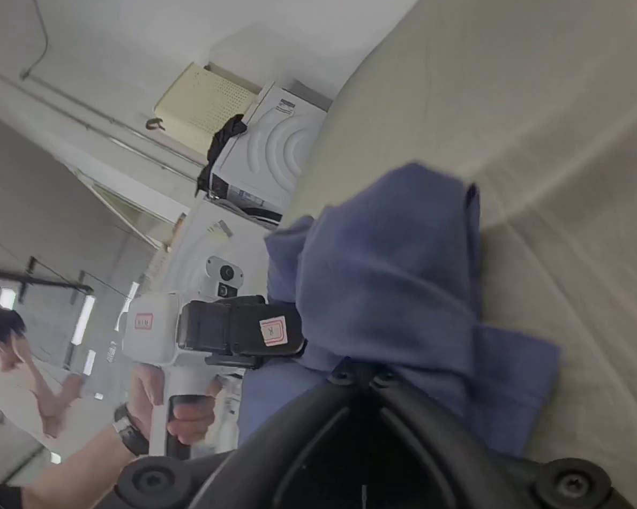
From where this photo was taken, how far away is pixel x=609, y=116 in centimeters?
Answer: 7.2 centimeters
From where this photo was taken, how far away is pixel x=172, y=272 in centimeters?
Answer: 105.1 centimeters
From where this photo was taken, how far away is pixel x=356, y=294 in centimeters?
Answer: 11.0 centimeters
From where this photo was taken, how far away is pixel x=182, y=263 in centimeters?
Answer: 107.1 centimeters
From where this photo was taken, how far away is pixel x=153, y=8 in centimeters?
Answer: 113.6 centimeters
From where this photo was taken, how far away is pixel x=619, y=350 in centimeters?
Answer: 5.4 centimeters
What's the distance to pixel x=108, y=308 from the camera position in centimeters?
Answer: 339.4 centimeters
